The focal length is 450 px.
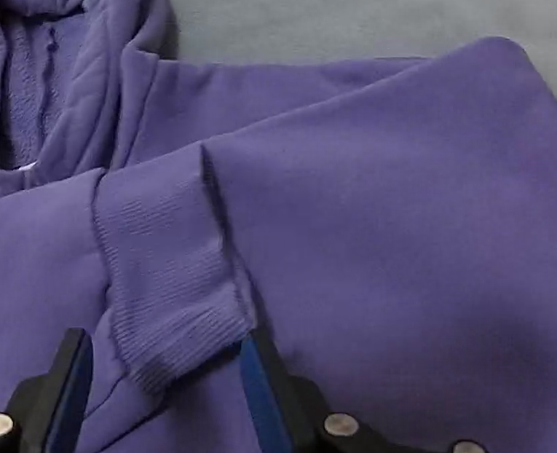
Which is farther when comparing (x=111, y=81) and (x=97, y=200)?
(x=111, y=81)

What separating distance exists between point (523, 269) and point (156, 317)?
5.29 inches

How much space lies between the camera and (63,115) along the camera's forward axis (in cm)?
21.6

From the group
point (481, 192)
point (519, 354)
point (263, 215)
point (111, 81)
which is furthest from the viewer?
point (111, 81)

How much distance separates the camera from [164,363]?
148mm

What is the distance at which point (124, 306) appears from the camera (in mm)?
157

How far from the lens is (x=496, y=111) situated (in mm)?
167

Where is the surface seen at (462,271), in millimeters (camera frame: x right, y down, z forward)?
(66, 15, 149)

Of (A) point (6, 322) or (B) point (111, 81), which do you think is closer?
(A) point (6, 322)

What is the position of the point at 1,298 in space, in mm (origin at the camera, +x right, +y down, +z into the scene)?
(-124, 34, 172)

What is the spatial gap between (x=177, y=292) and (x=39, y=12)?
0.304 meters

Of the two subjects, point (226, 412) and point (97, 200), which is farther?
point (97, 200)

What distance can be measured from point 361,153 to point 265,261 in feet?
0.190

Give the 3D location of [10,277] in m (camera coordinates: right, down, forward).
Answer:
(-0.120, 0.024, 0.174)

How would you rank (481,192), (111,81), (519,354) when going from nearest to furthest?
(519,354) < (481,192) < (111,81)

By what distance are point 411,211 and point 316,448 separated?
106 millimetres

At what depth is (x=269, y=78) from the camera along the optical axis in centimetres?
21.9

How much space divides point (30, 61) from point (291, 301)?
0.278 m

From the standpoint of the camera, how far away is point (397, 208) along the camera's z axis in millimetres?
164

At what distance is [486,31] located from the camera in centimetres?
20.4

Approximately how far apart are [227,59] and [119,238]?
13.0cm

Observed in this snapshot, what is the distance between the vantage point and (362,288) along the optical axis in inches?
6.24

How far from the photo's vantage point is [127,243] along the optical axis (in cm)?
16.7
